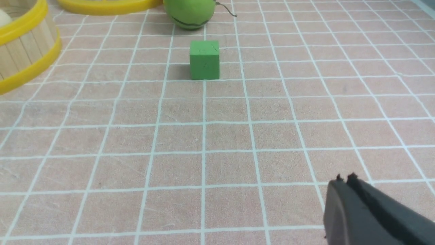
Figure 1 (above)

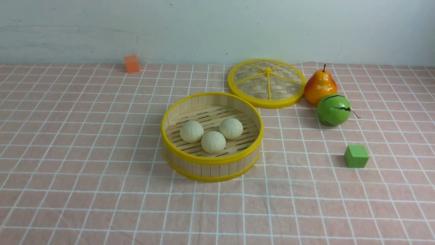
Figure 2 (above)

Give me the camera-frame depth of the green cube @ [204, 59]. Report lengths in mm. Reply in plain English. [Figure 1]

The distance from the camera to the green cube @ [204, 59] comes out to 368mm.

